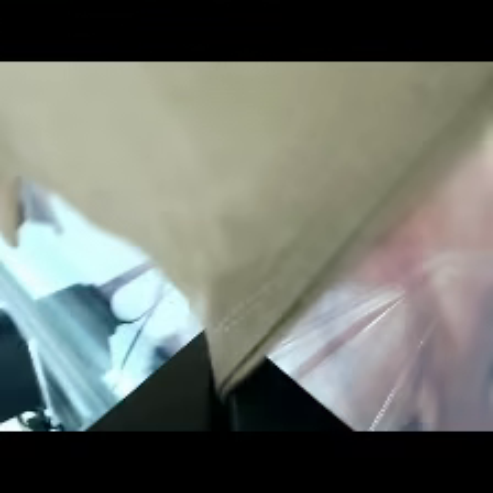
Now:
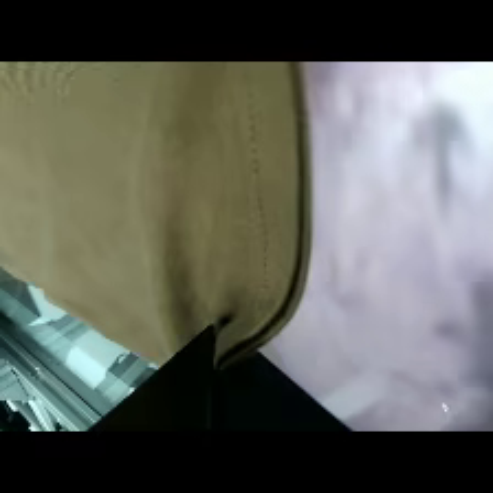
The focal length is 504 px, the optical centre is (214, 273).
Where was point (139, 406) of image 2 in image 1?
on the gripper
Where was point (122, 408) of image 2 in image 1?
on the gripper
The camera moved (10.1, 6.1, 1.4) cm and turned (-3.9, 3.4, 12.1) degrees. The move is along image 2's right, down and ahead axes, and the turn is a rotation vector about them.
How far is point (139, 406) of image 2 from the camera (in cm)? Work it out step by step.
Match in image 1: it moves with the camera, so can't triangulate
Depth: about 13.2 cm
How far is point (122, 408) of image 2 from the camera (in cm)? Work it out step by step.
Match in image 1: it moves with the camera, so can't triangulate
Depth: about 13.1 cm
